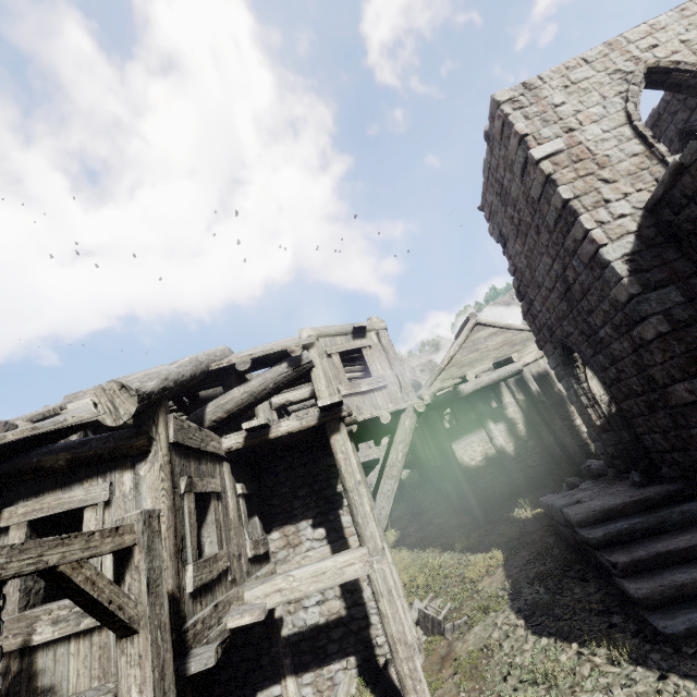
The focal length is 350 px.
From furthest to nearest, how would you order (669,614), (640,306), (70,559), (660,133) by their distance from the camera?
(660,133) > (640,306) > (669,614) > (70,559)

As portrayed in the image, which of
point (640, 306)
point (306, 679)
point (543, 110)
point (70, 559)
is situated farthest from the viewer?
point (543, 110)

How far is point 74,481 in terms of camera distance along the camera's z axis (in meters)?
4.63

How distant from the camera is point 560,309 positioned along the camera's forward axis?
32.2ft

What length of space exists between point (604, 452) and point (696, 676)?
23.0 ft

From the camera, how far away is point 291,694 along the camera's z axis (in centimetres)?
714

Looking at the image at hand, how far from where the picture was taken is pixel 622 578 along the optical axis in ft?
20.4

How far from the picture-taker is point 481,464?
1638 centimetres

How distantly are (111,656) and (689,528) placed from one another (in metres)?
9.39

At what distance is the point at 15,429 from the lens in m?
4.66

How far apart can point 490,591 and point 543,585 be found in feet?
4.69

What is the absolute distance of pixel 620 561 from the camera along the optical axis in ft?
20.7

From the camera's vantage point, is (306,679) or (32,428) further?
(306,679)

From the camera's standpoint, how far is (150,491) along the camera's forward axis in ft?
14.6

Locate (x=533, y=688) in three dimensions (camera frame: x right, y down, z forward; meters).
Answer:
(2.83, 5.22, 5.35)

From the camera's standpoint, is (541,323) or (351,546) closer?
(351,546)

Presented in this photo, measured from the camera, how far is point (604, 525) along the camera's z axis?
7.18 m

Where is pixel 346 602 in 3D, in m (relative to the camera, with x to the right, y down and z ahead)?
(-0.04, 5.69, 7.80)

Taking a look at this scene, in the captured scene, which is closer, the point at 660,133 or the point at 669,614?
the point at 669,614

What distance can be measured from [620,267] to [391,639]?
7.93 meters

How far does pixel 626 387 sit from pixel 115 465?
33.5 ft

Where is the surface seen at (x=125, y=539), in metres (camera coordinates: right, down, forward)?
(-1.90, 1.63, 2.97)

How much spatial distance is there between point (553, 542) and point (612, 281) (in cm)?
740
